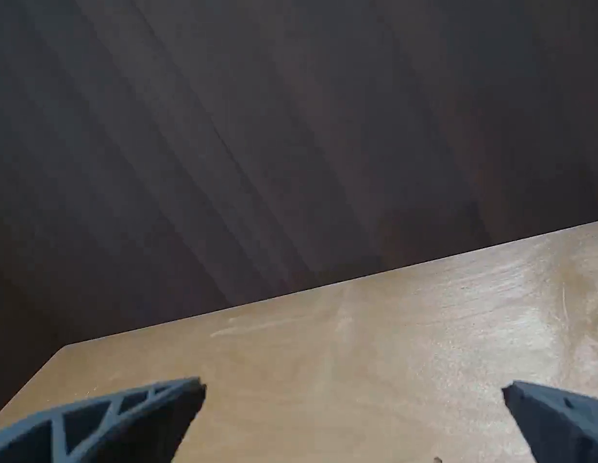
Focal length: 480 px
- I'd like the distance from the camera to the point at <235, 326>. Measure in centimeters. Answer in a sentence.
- The point at <235, 326> lies at roughly 50.0 cm from the camera.
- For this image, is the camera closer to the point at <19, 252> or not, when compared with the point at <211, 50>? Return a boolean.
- false
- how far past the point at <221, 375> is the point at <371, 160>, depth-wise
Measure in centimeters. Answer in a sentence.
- How much farther the point at <371, 160> is than the point at <221, 375> from the camera: 56.8 cm.
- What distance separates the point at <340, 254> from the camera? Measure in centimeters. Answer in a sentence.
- The camera is separated from the point at <340, 254> by 118.6 cm.
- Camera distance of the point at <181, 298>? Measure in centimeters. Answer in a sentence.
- The distance from the camera to the point at <181, 298> is 158.8 cm.
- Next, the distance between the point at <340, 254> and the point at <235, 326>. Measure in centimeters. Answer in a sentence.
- As the crow flies, the point at <340, 254> to the point at <235, 326> is 70.8 cm.
